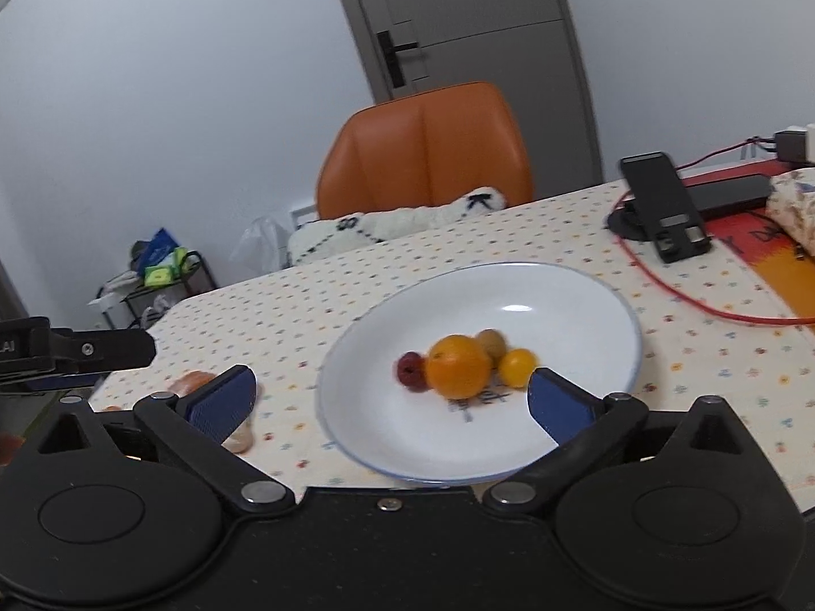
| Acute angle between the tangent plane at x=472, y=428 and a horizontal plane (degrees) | 0° |
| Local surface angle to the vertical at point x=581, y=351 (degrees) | 60° |
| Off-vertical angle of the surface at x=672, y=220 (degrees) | 51° |
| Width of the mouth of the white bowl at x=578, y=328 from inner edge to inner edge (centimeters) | 19.2 cm |
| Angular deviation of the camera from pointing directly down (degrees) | 61° |
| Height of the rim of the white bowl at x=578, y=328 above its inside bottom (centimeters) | 3.4 cm |
